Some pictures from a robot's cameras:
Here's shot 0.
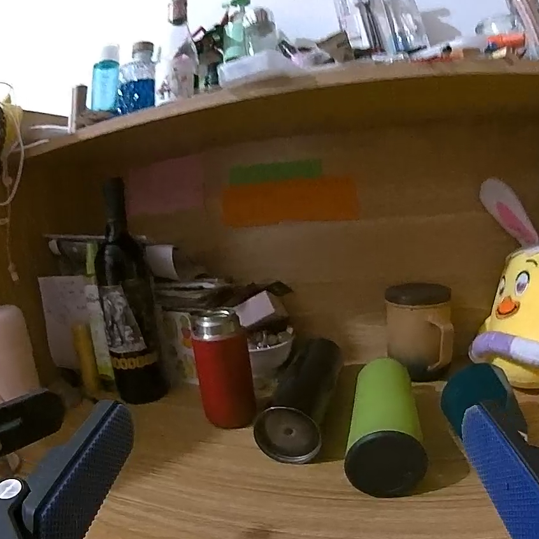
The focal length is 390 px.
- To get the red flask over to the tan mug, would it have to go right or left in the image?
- right
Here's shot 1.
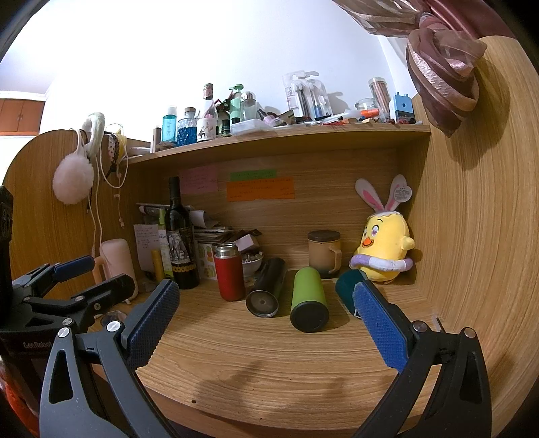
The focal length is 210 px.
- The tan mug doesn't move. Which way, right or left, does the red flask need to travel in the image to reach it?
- right
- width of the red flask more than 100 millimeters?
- no
